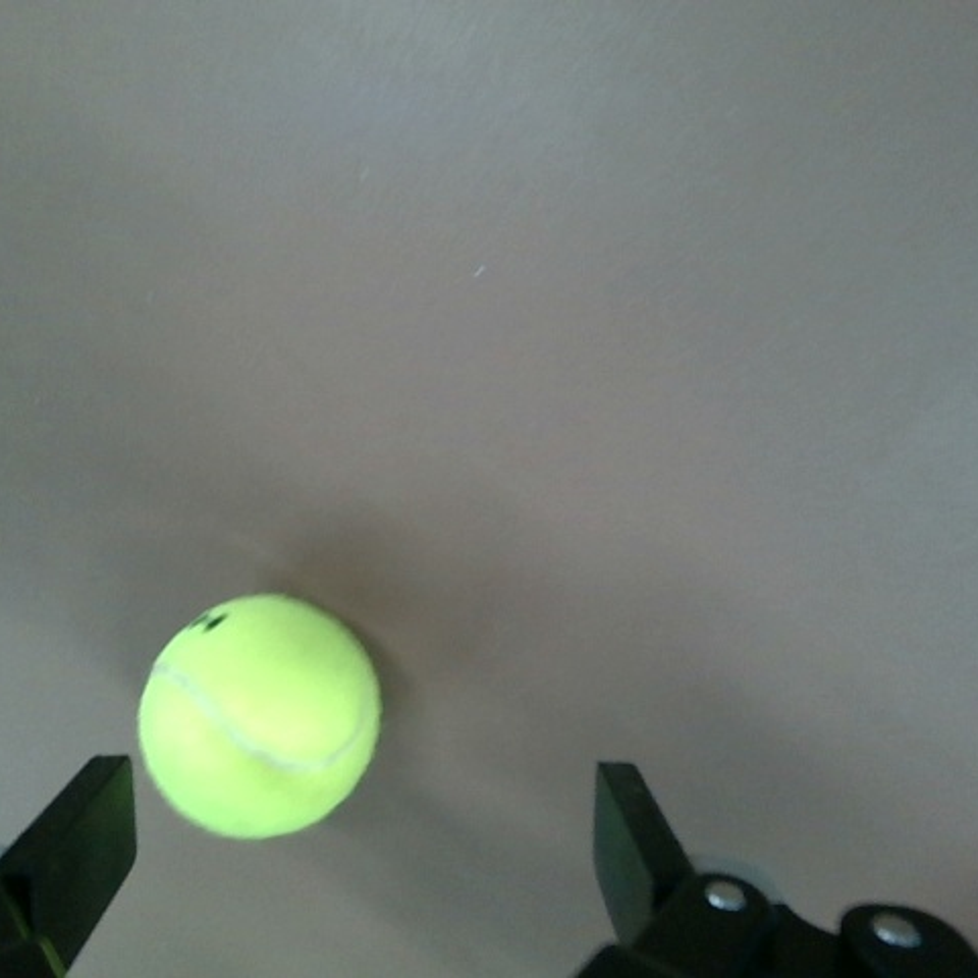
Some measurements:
(1) What forward distance along the approach axis separates the fingertips from the tennis ball located at (261,697) (cm)?
Solution: 3.1
(2) If the end effector should aim straight at the tennis ball located at (261,697), what in-plane move is needed (cm)?
Solution: 2.8 to the left, 0.6 up
